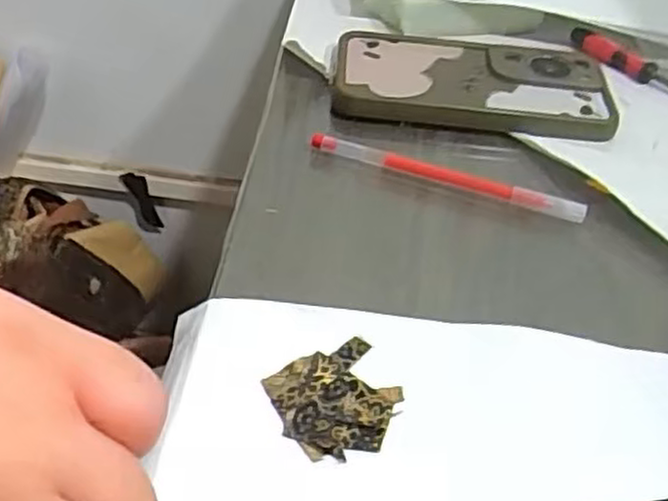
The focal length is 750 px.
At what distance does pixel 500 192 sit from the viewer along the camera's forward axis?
0.38 metres

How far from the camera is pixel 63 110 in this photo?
0.81 meters

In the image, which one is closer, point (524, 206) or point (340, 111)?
point (524, 206)

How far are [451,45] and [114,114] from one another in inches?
18.39

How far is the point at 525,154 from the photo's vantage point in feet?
1.39

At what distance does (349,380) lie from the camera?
290 millimetres

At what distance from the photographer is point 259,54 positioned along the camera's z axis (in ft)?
2.41

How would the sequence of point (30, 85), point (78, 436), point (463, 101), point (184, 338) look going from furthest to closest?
point (30, 85) > point (463, 101) > point (184, 338) > point (78, 436)

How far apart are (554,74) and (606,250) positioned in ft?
0.44

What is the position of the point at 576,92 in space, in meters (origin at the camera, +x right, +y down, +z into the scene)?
(0.142, -0.093, 0.439)

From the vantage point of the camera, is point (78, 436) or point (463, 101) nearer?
point (78, 436)

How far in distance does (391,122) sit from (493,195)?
0.08 m

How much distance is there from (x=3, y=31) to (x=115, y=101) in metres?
0.13

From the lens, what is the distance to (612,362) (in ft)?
1.02

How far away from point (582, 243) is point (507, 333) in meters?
0.09

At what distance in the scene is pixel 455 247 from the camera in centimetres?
37.0

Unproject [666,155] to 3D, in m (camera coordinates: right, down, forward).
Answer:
(0.189, -0.054, 0.426)

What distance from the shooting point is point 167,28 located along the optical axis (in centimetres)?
71.3

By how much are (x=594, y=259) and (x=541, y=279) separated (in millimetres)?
30

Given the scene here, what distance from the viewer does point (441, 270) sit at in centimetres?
36.3

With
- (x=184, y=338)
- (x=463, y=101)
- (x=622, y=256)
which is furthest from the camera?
(x=463, y=101)

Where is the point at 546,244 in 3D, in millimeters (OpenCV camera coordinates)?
(105, -3, 369)

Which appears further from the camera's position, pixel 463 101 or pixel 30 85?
pixel 30 85
